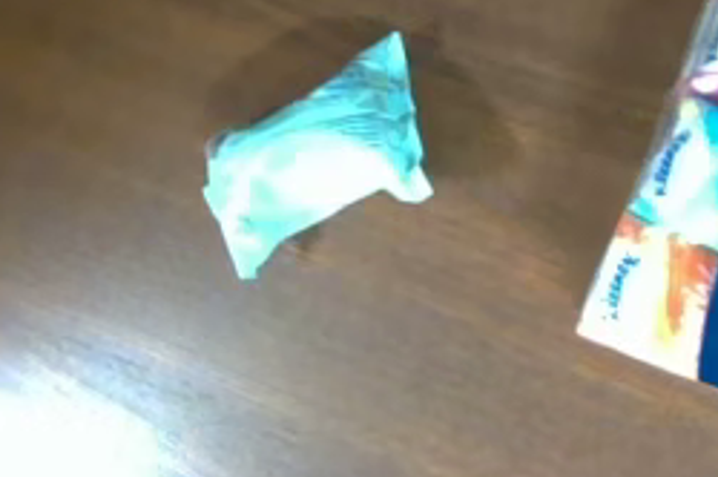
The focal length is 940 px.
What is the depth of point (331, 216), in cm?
46.5
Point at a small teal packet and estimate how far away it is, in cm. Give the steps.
Pixel: (334, 150)
Endpoints: (210, 207), (414, 114)
Span in pixels = sqrt((414 - 210)**2 + (207 - 114)**2) = 224 px
Real span ~ 10.8 cm
Distance from the camera = focal length * real span / span in pixels = 940 * 10.8 / 224 = 45.3 cm
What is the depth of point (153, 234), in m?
0.49
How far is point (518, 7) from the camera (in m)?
0.45
